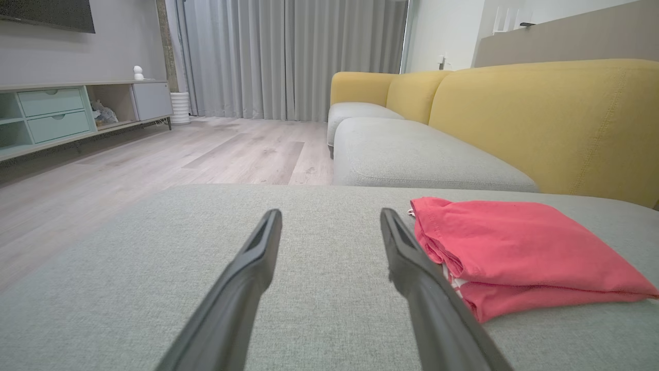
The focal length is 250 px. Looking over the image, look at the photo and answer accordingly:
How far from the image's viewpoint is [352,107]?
221.2 cm

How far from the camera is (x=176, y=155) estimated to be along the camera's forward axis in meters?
1.85

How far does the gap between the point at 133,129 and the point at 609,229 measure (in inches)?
136.13

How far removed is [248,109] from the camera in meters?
3.58

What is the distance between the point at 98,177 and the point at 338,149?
4.598 ft

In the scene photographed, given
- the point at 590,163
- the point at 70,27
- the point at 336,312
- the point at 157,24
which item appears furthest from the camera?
the point at 157,24

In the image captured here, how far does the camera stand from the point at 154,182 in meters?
1.38

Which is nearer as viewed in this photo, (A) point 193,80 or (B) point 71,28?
(B) point 71,28

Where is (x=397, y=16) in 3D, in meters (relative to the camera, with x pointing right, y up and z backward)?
(0.860, 2.278, -3.116)

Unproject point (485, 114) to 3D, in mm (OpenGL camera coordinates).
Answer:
(648, 340, -1024)

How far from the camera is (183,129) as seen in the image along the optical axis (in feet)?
8.95

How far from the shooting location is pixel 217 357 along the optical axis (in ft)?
0.17

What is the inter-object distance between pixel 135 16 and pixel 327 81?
7.164 ft

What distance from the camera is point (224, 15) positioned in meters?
3.12

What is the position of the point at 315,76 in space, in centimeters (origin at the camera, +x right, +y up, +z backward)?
(-18.2, 163.9, -340.8)

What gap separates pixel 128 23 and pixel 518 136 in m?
3.32

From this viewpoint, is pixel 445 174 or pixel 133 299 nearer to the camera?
pixel 133 299

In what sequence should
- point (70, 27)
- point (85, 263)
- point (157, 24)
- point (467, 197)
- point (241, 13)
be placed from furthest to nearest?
point (241, 13), point (157, 24), point (70, 27), point (467, 197), point (85, 263)

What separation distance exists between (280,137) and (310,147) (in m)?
0.47

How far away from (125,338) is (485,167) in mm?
829

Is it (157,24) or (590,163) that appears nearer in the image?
(590,163)

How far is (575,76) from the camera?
65.5 centimetres

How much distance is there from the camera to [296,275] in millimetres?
251
